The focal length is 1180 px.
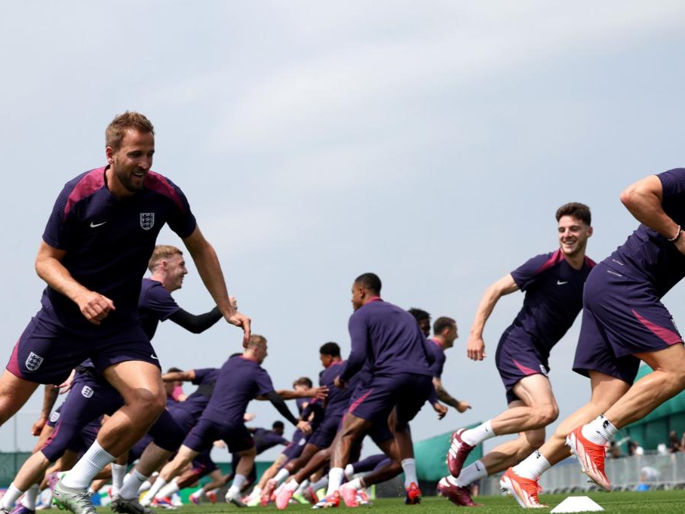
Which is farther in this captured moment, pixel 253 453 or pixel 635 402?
pixel 253 453

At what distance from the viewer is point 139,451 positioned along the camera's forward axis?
1897 cm

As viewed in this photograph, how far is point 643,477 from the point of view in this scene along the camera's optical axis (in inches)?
1069

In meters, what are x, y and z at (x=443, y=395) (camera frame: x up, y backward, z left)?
(-1.71, -14.57, -1.24)

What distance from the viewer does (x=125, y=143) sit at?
7195mm

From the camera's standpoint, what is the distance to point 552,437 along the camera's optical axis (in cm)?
828

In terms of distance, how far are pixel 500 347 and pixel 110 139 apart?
5.11 metres

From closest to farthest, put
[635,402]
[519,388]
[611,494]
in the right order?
[635,402]
[519,388]
[611,494]

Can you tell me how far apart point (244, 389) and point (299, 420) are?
1440 millimetres

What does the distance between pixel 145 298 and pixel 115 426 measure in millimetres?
2937

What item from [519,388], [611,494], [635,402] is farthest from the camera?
[611,494]

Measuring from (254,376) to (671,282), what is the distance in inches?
376

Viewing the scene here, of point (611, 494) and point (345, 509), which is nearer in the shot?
point (345, 509)

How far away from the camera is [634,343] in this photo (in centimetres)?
769

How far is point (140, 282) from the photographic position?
7.54 metres

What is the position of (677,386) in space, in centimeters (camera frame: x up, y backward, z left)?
(-82, -750, -213)

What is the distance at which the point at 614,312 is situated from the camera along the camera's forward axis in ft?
25.8

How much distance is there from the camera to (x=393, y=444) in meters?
13.6

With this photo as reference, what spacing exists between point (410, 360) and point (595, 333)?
11.7 feet

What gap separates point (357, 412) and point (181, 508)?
21.2 feet

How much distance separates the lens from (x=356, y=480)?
13.6m

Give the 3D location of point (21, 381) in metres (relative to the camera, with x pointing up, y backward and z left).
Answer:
(-0.78, -7.44, 2.02)

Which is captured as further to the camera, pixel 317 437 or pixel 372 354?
pixel 317 437
